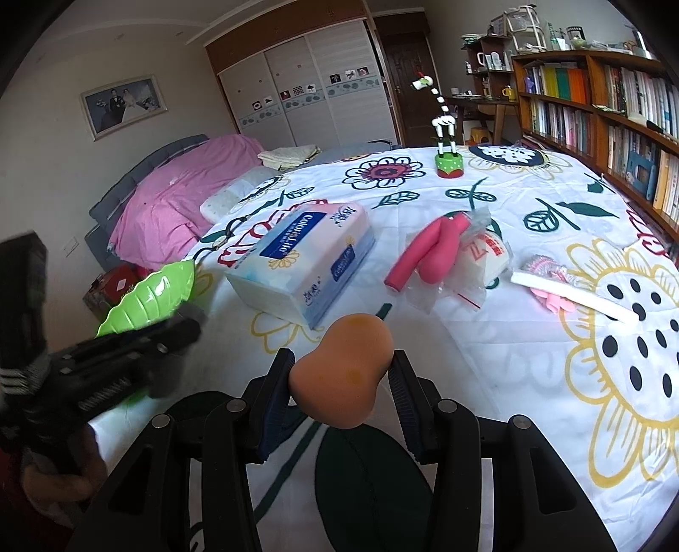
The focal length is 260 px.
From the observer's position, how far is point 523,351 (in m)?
0.144

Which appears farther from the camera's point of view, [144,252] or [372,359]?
[144,252]

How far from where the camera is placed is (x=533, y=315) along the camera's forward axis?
0.159 meters

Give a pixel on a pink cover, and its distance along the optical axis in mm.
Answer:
(178, 200), 1271 mm

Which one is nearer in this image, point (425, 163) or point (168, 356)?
point (168, 356)

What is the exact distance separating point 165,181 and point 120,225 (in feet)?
1.763

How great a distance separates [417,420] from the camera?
70 mm

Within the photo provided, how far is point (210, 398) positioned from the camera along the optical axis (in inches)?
7.41

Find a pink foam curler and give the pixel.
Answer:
[428,251]

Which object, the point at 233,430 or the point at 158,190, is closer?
the point at 233,430

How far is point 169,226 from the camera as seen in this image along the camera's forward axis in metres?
1.206

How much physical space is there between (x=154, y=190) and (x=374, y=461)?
188.2 centimetres

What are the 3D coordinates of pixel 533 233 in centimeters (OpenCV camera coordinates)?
(20.5, -5.8, 21.8)

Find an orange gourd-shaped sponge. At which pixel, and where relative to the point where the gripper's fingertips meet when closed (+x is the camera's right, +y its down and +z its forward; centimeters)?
(343,370), offset (0.0, -0.5, -3.3)

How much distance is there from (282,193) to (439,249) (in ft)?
1.317

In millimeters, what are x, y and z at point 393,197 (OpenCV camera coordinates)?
(74, -126, 343)

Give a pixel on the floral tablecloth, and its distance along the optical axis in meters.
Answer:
(530, 361), 0.137 meters

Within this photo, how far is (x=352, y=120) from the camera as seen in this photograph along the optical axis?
3047 millimetres

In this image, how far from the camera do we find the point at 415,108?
3.798 meters

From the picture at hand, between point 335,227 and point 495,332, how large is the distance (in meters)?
0.159

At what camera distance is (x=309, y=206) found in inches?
10.63
